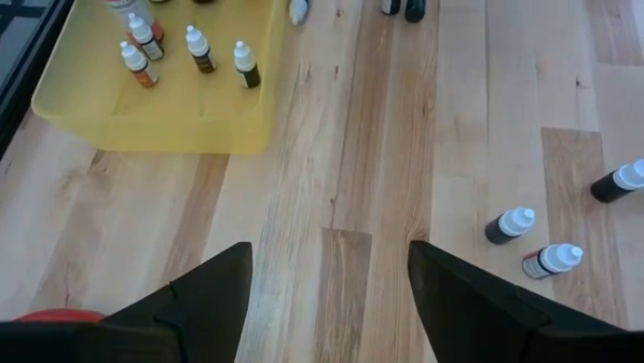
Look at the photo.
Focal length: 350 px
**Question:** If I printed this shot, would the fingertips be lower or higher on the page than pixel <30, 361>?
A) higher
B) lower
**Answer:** A

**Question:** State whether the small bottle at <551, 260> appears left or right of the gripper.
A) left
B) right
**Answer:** B

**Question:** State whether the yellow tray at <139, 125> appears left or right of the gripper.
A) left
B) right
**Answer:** A

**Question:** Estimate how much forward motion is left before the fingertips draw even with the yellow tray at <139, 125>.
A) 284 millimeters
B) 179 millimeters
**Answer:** B

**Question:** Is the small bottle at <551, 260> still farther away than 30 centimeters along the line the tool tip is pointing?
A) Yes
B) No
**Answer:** B

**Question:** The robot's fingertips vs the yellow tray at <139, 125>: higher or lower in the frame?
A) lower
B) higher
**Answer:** A

